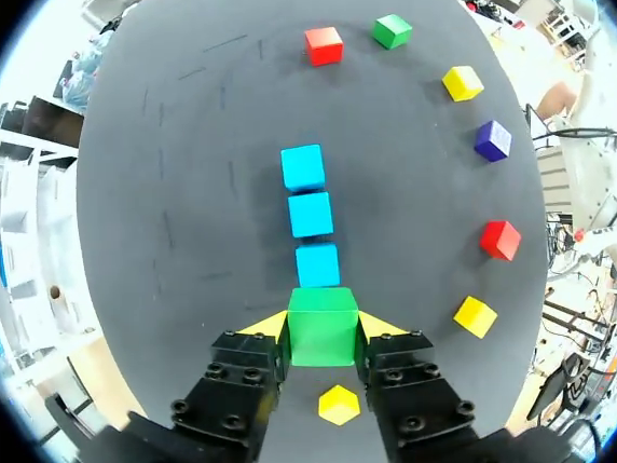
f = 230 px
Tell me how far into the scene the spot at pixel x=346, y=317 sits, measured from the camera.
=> 9.3 centimeters
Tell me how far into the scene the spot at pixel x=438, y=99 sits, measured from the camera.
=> 18.3 centimeters
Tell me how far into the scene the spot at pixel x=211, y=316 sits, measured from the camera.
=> 20.6 centimeters
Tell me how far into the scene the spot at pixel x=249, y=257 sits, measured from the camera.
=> 20.1 centimeters
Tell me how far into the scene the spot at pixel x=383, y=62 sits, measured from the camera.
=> 18.5 centimeters
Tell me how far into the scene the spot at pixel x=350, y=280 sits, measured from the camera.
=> 19.7 centimeters
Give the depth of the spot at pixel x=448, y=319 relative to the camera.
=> 19.3 centimeters
